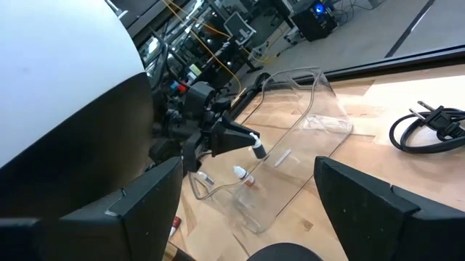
Question: Tell me the along-axis distance from the gripper's tips to the vial located at (x=257, y=151).
Answer: 0.279 m.

Question: Tell me if the vial located at (x=257, y=151) is further right than the fingers.
Answer: Yes.

